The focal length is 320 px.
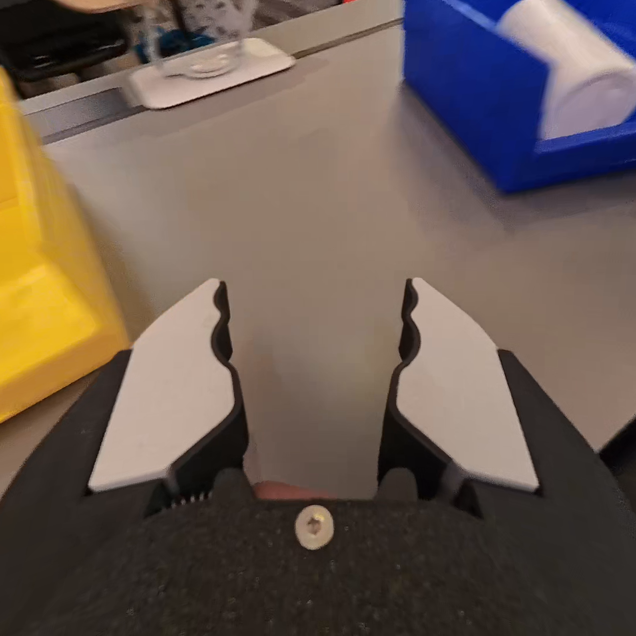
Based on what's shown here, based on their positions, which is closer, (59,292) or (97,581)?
(97,581)

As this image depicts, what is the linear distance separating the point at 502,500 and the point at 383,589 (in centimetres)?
2.7

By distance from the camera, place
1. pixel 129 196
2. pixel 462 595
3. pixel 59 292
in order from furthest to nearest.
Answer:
pixel 129 196 → pixel 59 292 → pixel 462 595

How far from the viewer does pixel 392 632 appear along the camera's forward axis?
0.041m

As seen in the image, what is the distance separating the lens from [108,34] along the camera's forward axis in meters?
1.275

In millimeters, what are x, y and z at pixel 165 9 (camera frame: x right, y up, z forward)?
(-1398, 2846, 2823)

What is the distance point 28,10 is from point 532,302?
6.095 ft

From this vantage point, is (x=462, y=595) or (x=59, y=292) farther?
(x=59, y=292)

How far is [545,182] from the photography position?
0.874 feet

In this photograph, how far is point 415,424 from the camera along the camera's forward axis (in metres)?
0.070

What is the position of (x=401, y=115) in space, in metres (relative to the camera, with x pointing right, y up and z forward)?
(0.099, 0.241, 0.367)

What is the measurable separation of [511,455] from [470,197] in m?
0.274

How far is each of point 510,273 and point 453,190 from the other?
101mm

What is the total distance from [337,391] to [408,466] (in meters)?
0.127

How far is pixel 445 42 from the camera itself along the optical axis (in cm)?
29.0

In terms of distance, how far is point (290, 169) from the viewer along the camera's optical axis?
327 mm

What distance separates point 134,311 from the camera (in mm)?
246

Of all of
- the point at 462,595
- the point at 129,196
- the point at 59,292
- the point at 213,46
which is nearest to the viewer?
the point at 462,595

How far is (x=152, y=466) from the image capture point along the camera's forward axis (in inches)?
2.47

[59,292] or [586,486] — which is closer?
[586,486]

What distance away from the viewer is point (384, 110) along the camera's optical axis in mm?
375

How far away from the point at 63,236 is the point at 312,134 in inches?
10.88

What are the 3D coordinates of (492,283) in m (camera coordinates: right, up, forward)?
(0.126, 0.026, 0.231)
